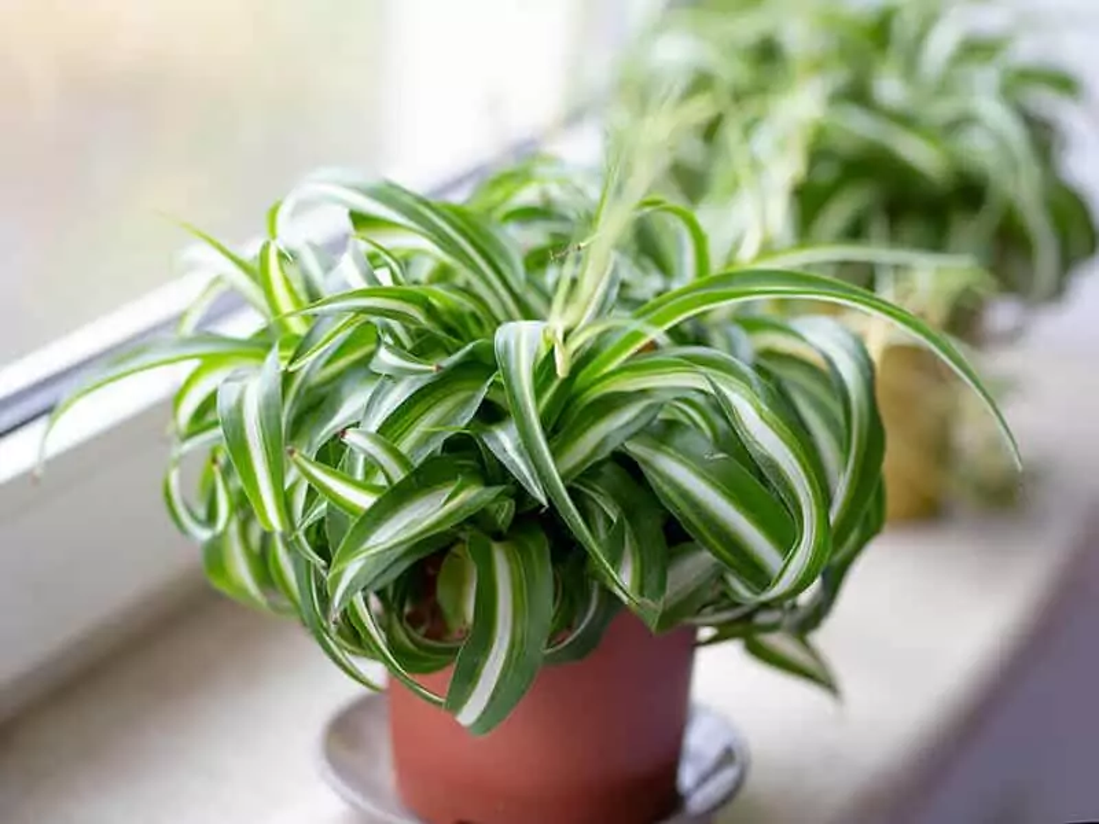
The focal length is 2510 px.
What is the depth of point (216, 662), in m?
1.259
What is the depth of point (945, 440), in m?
1.389
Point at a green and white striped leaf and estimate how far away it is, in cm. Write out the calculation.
Pixel: (800, 290)
Edge pixels: (643, 306), (960, 352)
Size in pixels = √((960 - 643)² + (352 - 306)²) = 320 px
True size ≈ 12.5 cm
Distance = focal length × true size / size in pixels = 2510 × 12.5 / 320 = 98.0 cm
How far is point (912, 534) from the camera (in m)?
1.423
